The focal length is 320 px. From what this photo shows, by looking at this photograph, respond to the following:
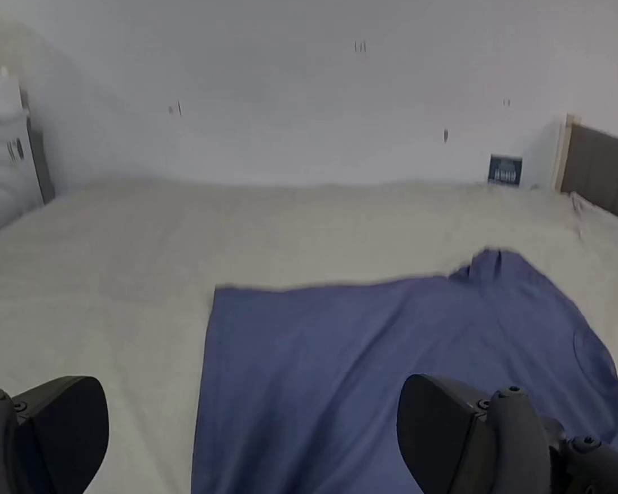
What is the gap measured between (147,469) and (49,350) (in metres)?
0.243

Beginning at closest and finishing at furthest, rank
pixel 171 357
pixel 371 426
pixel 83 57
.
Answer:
pixel 371 426, pixel 171 357, pixel 83 57

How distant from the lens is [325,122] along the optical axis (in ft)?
3.444

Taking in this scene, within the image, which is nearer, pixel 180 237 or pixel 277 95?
pixel 180 237

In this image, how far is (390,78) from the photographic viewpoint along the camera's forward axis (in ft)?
3.246

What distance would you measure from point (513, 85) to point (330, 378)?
4.207ft

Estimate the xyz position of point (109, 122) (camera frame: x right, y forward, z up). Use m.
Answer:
(-0.734, 0.976, 0.469)

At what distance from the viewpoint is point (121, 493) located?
0.696ft

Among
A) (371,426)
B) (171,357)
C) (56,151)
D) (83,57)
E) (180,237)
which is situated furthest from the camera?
(56,151)

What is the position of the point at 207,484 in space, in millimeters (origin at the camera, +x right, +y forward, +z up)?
(-86, 244, -231)

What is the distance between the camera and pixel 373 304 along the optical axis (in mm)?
503

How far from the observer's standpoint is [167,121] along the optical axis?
39.49 inches

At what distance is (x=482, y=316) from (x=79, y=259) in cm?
76.5

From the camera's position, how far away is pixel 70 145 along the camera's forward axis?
3.267ft

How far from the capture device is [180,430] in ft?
0.956

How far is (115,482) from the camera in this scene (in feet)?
0.721

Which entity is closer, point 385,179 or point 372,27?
point 372,27

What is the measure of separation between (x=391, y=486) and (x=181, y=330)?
33.8 cm

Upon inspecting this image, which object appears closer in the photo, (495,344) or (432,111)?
(495,344)

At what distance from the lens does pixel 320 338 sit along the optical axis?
0.434m

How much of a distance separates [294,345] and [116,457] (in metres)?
0.260

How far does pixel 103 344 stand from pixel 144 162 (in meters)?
0.895

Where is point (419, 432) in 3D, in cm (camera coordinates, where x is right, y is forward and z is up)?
(3.7, 8.9, -5.9)
